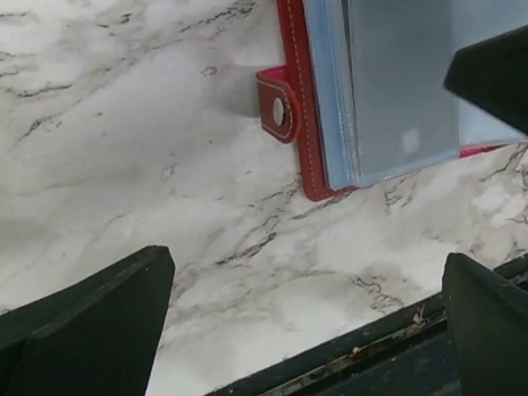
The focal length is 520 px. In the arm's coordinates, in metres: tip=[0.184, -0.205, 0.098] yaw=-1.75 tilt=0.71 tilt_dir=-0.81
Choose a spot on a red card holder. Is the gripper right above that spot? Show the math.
Red card holder: pixel (286, 88)
Where the gripper would land: (217, 189)
Error right in the picture ≈ 0.015 m
Error up in the picture ≈ 0.045 m
Picture right, in the arm's axes = (cos(yaw), sin(yaw)) = (cos(-1.75), sin(-1.75)) = (-0.178, -0.984)
Picture up, in the arm's axes = (-sin(yaw), cos(yaw)) = (0.984, -0.178)
Move = error right * picture right + error up * picture up = 0.015 * (-0.178, -0.984) + 0.045 * (0.984, -0.178) = (0.042, -0.023) m
New position = tip + move = (0.184, -0.205) + (0.042, -0.023) = (0.226, -0.228) m
Length of the move = sqrt(0.042^2 + (-0.023)^2) = 0.048 m
Lined up (within 0.02 m)? 0.048 >= 0.02, so no
